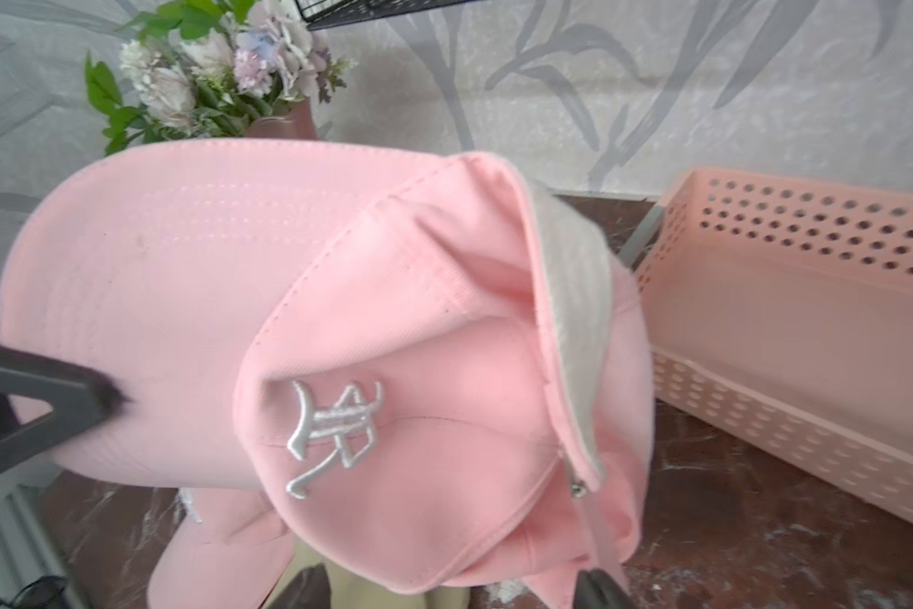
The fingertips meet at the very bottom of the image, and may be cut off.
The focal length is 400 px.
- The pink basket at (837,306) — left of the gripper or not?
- no
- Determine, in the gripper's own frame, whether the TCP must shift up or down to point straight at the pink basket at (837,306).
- down
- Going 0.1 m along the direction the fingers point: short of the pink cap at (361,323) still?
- no
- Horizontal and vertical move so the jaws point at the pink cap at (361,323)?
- left by 0.029 m / up by 0.040 m
